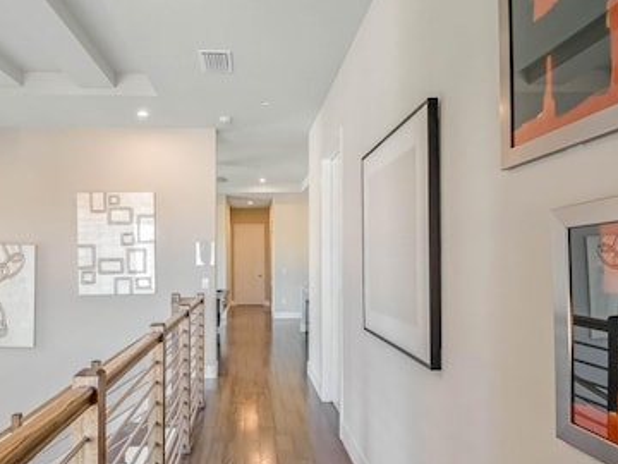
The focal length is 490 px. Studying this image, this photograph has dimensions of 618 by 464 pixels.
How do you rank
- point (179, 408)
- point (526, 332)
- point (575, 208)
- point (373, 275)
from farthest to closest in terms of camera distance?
1. point (179, 408)
2. point (373, 275)
3. point (526, 332)
4. point (575, 208)

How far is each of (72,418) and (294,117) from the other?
4.13 meters

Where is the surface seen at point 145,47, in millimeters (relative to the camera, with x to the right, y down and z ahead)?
(-1088, -1201, 3202)

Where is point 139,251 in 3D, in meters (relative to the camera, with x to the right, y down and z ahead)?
(-1.83, 0.22, 5.11)

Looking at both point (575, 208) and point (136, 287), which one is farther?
point (136, 287)

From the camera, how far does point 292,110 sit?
462 cm

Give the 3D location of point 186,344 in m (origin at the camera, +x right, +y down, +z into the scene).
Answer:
(-0.92, 0.83, 3.50)

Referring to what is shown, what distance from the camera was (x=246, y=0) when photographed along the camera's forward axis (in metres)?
2.67

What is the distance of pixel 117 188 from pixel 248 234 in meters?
7.69

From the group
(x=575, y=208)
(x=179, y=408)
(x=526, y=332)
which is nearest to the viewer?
(x=575, y=208)

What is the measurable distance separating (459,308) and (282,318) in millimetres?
8944

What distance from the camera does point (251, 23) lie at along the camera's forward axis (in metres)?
2.92

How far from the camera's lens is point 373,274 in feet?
8.34

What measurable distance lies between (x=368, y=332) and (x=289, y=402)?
75.8 inches

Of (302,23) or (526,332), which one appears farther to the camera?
(302,23)

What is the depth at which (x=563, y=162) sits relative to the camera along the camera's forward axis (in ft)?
3.72

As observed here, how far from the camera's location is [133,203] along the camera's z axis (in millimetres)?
5130

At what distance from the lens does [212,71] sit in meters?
3.59

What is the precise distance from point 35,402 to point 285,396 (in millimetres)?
2704

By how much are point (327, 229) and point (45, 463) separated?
3818 millimetres

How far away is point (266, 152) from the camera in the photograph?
21.0 feet

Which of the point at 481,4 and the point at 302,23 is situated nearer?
the point at 481,4

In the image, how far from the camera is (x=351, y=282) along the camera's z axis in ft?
10.7
